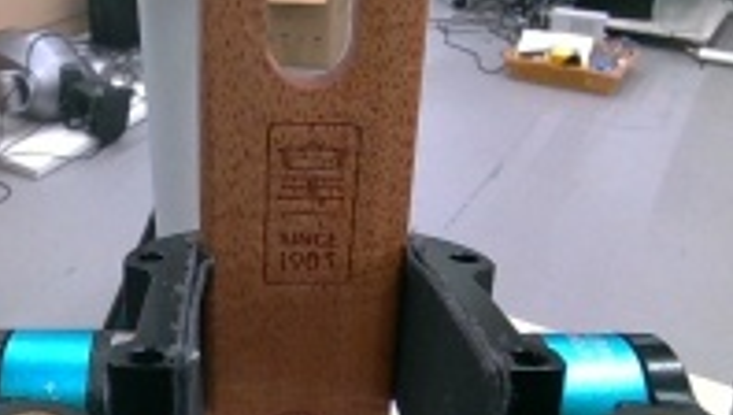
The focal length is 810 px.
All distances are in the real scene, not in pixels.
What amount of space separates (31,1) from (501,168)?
1.872 m

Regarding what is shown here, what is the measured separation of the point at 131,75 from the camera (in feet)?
8.917

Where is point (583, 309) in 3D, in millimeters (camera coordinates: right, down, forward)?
(464, 227, 1863)

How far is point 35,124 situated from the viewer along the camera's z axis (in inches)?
97.05

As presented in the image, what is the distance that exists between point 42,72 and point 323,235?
2555mm

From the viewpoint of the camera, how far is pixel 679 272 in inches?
79.59

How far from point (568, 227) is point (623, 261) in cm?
17.8

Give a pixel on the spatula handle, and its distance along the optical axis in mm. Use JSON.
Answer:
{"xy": [316, 190], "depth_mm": 93}

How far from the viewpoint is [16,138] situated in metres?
2.389

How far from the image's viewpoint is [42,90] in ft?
7.894

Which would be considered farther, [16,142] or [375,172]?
[16,142]

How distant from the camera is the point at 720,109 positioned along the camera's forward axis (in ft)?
9.665

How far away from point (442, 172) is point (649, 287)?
0.691m

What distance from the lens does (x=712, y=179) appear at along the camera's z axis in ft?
8.096

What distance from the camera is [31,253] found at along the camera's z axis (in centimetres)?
188.7

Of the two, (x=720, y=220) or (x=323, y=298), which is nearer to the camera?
(x=323, y=298)

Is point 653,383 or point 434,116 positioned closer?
point 653,383

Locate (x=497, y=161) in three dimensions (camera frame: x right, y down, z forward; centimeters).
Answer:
(37.5, -13.3, 250.8)
